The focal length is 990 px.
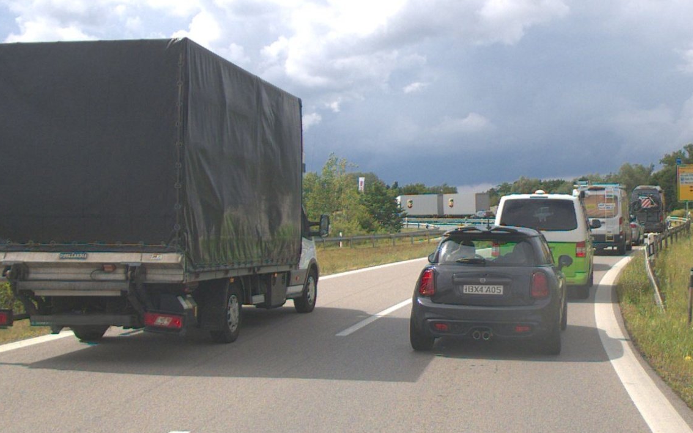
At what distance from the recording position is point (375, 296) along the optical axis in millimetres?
19145

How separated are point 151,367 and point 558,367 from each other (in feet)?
13.8

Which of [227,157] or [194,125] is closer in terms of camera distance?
[194,125]

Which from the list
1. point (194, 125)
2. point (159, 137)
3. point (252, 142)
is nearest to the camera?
point (159, 137)

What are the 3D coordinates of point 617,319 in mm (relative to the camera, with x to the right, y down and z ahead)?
(4114, 1496, 14723)

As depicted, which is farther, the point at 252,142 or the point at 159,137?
the point at 252,142

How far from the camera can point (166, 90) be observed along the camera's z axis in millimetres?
9968

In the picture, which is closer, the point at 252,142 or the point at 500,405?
the point at 500,405

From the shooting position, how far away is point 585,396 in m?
8.53

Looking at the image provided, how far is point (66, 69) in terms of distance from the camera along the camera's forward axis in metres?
10.2

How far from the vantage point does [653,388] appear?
8.79 m

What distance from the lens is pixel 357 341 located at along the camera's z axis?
12.4m

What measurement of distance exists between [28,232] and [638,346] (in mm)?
7026

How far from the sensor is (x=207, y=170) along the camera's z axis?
1100cm

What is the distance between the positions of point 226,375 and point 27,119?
3177 millimetres

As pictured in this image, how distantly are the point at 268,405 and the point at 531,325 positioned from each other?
12.1 ft

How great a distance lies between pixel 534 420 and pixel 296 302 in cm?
843

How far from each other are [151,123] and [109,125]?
0.42 metres

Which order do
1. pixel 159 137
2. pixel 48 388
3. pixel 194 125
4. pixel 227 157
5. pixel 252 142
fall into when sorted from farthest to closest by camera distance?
pixel 252 142 > pixel 227 157 > pixel 194 125 > pixel 159 137 > pixel 48 388

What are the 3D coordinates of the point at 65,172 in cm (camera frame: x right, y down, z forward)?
(-276, -41, 1004)

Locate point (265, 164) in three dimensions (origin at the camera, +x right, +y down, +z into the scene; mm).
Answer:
(-1045, -650, 13068)

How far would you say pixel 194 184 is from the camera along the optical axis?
34.8ft

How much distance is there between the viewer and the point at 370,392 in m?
8.74
